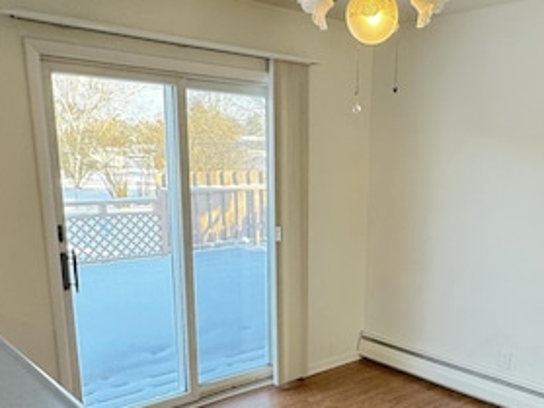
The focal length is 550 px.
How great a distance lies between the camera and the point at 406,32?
3.98 meters

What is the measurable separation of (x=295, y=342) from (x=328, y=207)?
1015mm

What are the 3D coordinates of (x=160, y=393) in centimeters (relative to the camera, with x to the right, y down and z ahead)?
(-69, 120, 344)

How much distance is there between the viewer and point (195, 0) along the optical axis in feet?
11.2

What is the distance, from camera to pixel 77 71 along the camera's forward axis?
3.08 metres

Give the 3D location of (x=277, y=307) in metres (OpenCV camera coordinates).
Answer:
(0.05, 0.74, 3.84)

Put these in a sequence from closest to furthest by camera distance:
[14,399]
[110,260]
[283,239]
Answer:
[14,399], [110,260], [283,239]

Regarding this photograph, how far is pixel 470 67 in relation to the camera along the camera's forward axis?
141 inches

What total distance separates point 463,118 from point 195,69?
5.58 ft

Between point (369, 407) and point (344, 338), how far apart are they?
2.90 ft

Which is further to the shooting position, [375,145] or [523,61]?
[375,145]

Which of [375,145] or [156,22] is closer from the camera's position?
[156,22]

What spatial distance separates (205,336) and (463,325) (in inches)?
69.6

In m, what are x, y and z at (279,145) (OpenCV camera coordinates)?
(0.08, -0.36, 3.77)

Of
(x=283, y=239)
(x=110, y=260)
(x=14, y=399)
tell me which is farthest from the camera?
(x=283, y=239)

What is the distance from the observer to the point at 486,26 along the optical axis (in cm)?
349

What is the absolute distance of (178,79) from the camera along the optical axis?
134 inches

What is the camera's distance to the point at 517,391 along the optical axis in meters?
3.25

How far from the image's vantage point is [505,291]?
3.37 meters

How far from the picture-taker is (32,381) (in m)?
1.51

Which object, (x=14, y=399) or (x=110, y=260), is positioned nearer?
(x=14, y=399)

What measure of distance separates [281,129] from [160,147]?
2.64 feet

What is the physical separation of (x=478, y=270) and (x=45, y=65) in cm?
274
